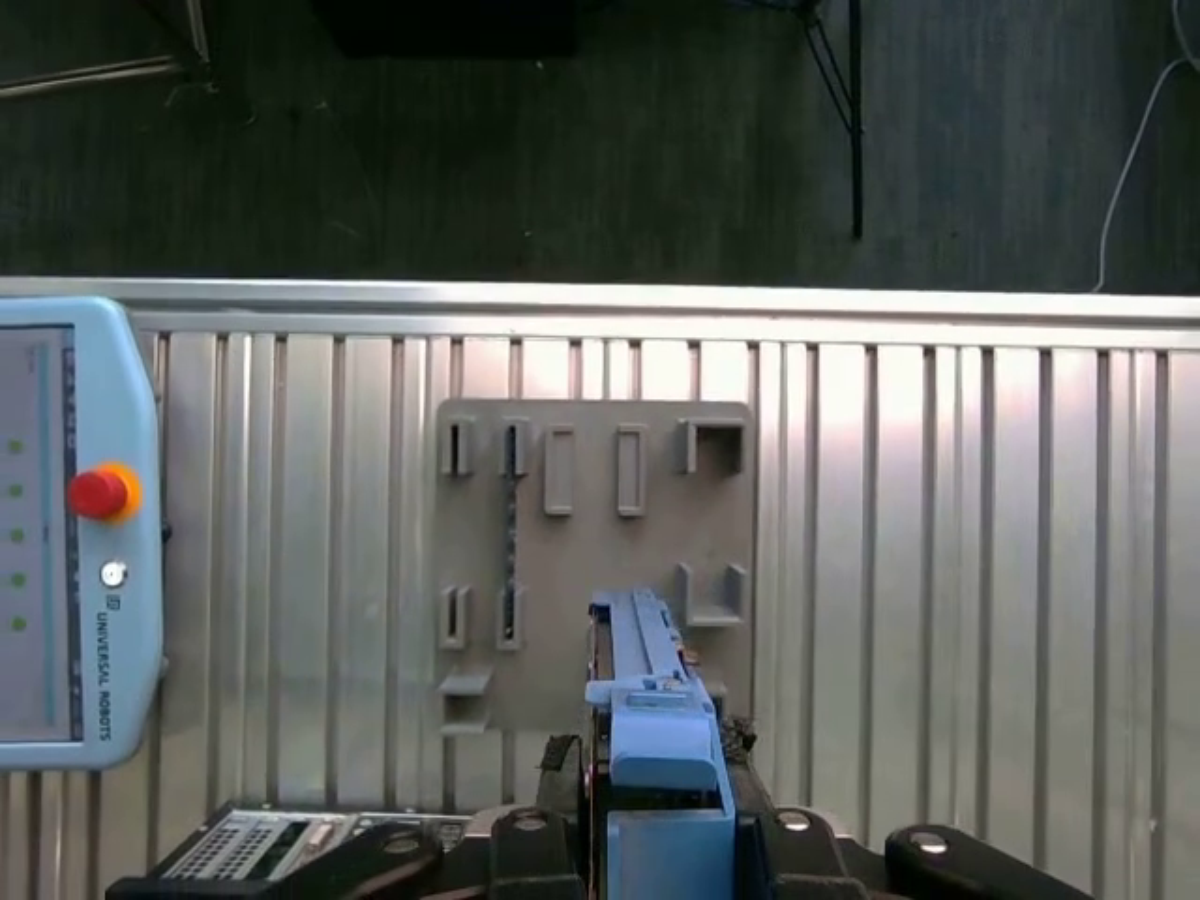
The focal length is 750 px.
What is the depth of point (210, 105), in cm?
131.6
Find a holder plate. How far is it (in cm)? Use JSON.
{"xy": [591, 544], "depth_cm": 48.5}
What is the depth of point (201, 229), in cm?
131.7
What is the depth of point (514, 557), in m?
0.485
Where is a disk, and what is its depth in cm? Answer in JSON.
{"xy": [647, 664], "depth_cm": 18.6}
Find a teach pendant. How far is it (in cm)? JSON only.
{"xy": [66, 544], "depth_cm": 45.7}
